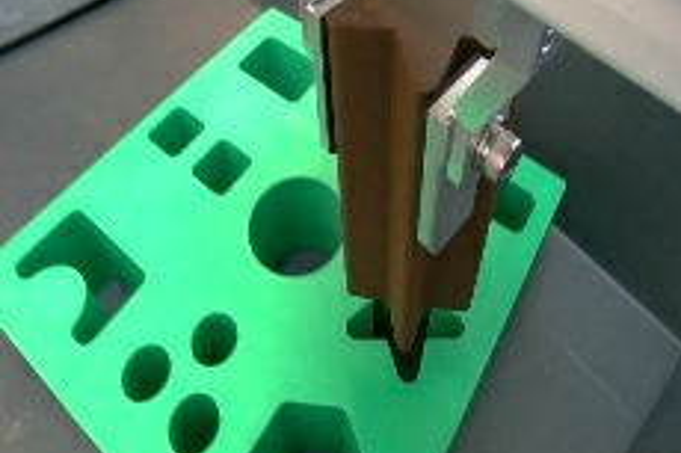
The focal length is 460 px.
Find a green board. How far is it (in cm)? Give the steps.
Location: (167, 297)
Endpoints: (58, 200), (453, 433)
Span in the image = √((453 − 58)² + (433 − 200)²) = 459 px
Actual span ≈ 23.0 cm
Depth = focal length × actual span / span in the image = 460 × 23.0 / 459 = 23.1 cm
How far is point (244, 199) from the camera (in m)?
0.257
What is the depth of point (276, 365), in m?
0.213
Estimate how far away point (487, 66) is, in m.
0.105
